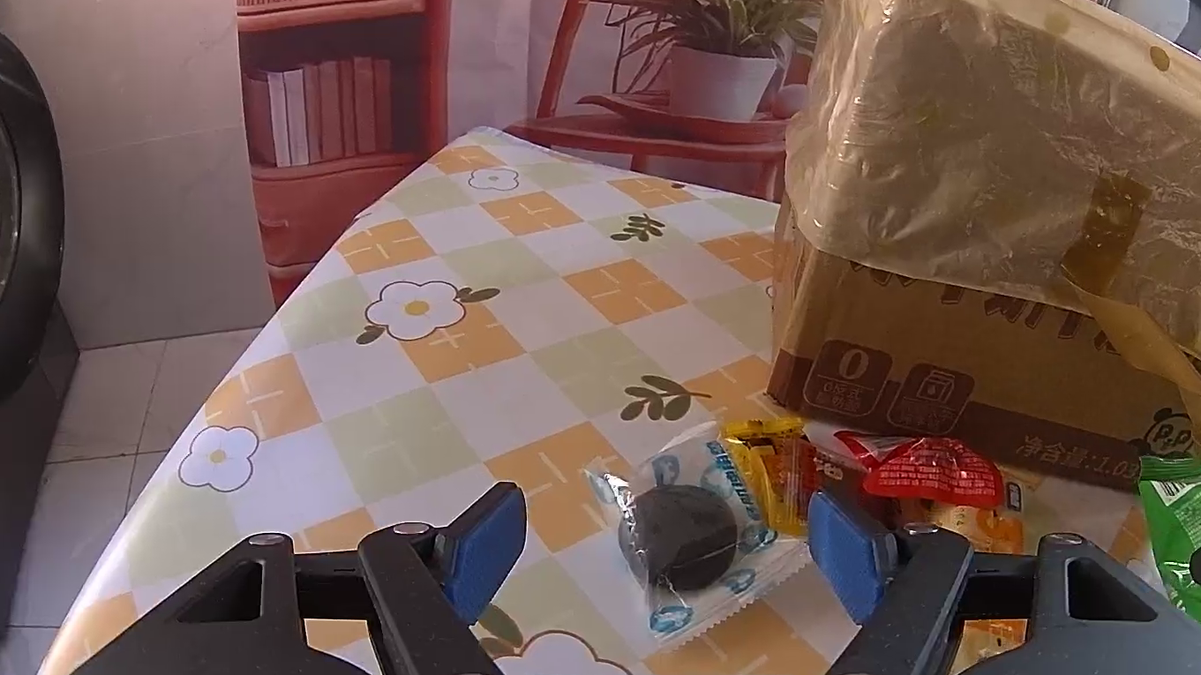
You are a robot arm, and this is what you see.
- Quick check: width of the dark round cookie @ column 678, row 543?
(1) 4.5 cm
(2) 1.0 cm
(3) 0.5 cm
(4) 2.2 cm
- (1) 4.5 cm
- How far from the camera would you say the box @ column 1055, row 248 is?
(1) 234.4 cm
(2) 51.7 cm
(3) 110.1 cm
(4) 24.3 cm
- (4) 24.3 cm
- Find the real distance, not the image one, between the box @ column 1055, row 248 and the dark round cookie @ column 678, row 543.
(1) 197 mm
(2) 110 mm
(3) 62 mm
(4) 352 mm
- (1) 197 mm
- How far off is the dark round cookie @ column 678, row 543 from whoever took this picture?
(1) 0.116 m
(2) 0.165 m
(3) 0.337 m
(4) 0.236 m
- (4) 0.236 m
